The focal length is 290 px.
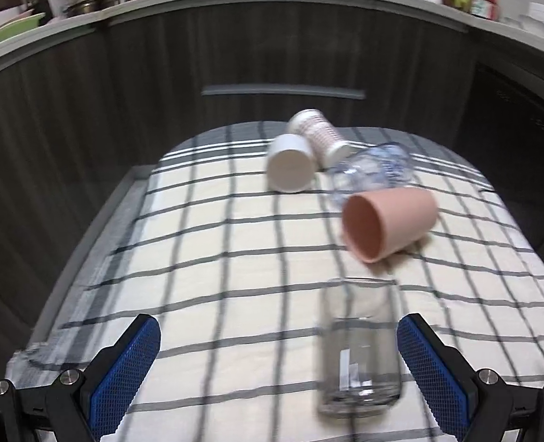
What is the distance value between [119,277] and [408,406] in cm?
31.7

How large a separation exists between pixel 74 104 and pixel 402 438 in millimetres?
1155

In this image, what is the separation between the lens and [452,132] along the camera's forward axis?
96.9cm

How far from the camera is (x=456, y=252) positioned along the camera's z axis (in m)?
0.310

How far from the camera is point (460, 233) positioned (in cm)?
33.5

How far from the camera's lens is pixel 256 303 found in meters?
0.269

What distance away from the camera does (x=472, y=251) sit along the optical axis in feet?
1.020

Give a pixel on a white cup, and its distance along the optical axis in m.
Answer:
[291, 167], 0.375 m

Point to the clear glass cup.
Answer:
(359, 350)

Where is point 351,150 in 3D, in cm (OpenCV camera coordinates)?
(12.0, -10.8, 41.9)

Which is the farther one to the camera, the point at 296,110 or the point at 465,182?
the point at 296,110

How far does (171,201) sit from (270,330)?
0.775ft

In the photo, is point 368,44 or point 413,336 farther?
point 368,44

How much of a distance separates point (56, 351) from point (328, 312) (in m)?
0.268

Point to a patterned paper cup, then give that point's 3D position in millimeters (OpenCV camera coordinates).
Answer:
(319, 137), at (71, -127, 418)

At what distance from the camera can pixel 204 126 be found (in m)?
1.094

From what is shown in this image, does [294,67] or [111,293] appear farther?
[294,67]

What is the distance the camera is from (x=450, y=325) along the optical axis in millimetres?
237

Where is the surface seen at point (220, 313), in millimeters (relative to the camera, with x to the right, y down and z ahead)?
(-50, 87, 260)

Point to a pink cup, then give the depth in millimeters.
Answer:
(387, 224), 261 millimeters

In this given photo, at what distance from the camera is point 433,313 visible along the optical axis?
0.819 feet
